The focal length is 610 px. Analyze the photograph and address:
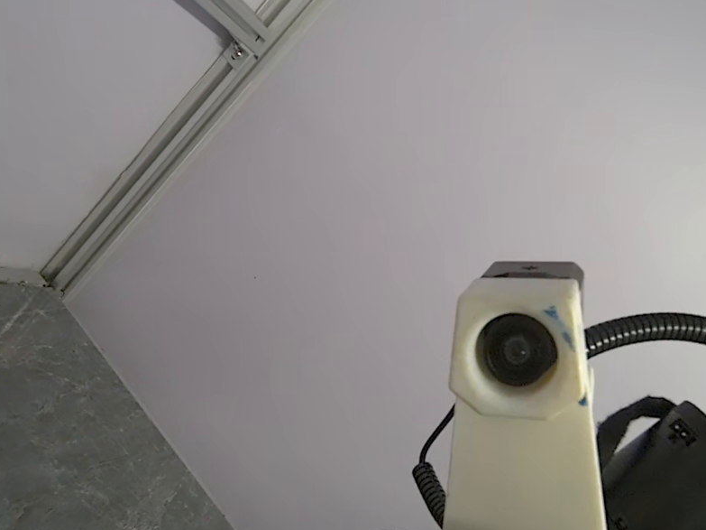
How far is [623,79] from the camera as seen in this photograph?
26.58 inches

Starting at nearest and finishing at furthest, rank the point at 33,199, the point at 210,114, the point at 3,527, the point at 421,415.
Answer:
the point at 3,527 < the point at 421,415 < the point at 33,199 < the point at 210,114

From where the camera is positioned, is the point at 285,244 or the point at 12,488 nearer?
the point at 12,488

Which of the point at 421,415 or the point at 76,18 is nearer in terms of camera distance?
the point at 76,18

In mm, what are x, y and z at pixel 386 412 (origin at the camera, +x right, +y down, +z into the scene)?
(44, 168, 719)

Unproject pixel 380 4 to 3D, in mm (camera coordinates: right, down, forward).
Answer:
(40, -281, 767)

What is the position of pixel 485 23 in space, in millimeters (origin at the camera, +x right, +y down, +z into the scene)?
(158, -254, 727)

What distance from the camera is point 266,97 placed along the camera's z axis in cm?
80.2

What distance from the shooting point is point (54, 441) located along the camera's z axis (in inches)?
24.35

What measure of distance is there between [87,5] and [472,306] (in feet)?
1.950

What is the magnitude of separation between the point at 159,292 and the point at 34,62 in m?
0.279

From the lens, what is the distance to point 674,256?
641 millimetres

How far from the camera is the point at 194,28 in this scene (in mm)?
748

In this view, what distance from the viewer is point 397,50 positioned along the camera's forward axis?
75.6 centimetres

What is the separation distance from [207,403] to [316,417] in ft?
0.469

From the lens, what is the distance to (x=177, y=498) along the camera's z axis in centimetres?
68.1

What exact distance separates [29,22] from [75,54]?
2.30 inches

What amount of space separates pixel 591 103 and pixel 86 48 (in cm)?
52.9

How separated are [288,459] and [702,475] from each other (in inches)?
23.40

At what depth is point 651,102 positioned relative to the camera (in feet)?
2.177

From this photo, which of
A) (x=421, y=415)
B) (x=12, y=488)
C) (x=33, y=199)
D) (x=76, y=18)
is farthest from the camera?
(x=33, y=199)

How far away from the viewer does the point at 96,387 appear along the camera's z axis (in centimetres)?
72.8
